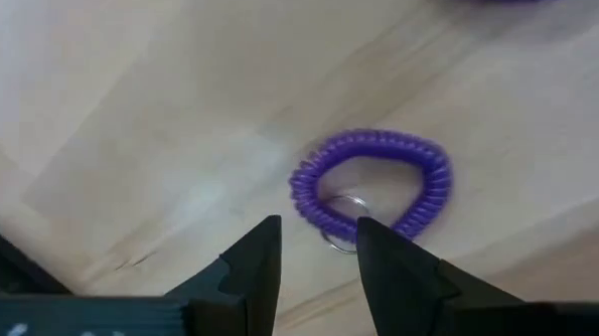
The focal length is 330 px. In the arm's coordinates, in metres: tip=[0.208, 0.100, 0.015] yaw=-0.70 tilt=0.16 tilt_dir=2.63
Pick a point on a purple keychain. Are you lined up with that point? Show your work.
Purple keychain: at (371, 192)
Going straight down, the gripper lands at: (328, 216)
Error right in the image: about 0.015 m
Error up in the image: about 0.007 m
Image right, in the arm's axes = (cos(yaw), sin(yaw)) = (cos(-0.70), sin(-0.70)) = (0.765, -0.644)
Image up, in the arm's axes = (-sin(yaw), cos(yaw)) = (0.644, 0.765)
Move = error right * image right + error up * image up = 0.015 * (0.765, -0.644) + 0.007 * (0.644, 0.765) = (0.016, -0.004) m
New position = tip + move = (0.208, 0.100) + (0.016, -0.004) = (0.224, 0.096) m
Length of the move = sqrt(0.016^2 + (-0.004)^2) = 0.016 m
Lined up (within 0.02 m)? 0.016 < 0.02, so yes
